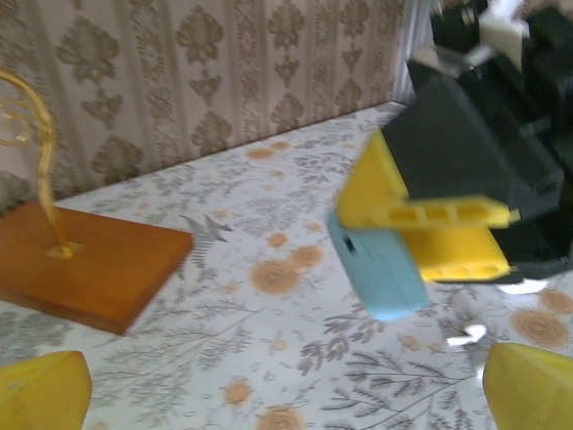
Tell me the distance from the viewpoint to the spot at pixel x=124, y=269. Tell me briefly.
It's about 0.350 m away.

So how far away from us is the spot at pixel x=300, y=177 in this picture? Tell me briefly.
That's 0.528 m.

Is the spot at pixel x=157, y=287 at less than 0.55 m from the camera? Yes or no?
yes

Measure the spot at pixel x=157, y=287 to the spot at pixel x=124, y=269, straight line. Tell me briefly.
About 0.035 m.

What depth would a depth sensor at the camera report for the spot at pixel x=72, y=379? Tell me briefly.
Approximately 0.088 m.

